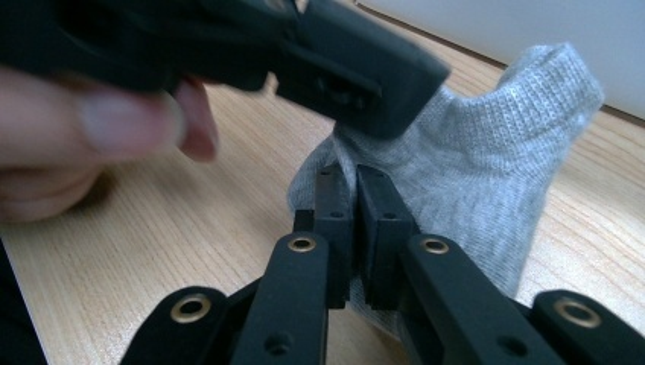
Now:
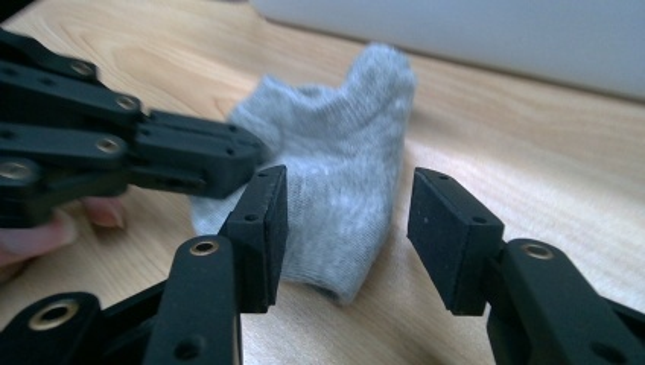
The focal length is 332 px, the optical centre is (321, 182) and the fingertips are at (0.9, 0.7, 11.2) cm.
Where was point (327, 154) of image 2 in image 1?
[465, 173]
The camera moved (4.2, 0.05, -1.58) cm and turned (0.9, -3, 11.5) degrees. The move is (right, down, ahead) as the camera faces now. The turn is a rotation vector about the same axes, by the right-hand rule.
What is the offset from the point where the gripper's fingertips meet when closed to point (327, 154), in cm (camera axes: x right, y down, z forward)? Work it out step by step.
Match in image 1: (465, 173)
Lens distortion: small
With the camera's turn undone = (465, 173) rotated by (-0.9, 3, -11.5) degrees = (482, 147)
Parallax in x = 482 - 327 = 155 px
Pixels from centre = 482 - 321 = 161 px
Depth = (focal length * move right - pixels from centre * move ahead) / parallax = (332 * 4.2 - 161 * (-1.58)) / 155 = (1394.4 - (-254.38)) / 155 = 1648.78 / 155 = 10.6 cm
Right of the camera = (x - centre x) * depth / focal length = (327 - 321) * 10.6 / 332 = 0.2 cm
Down from the camera = (y - centre y) * depth / focal length = (154 - 182) * 10.6 / 332 = -0.9 cm
From the fingertips = (right, down, depth) - fingertips = (0.2, -0.9, 10.6) - (0.9, 0.7, 11.2) = (-0.7, -1.6, -0.6) cm
Is that point where the fingertips would close? maybe
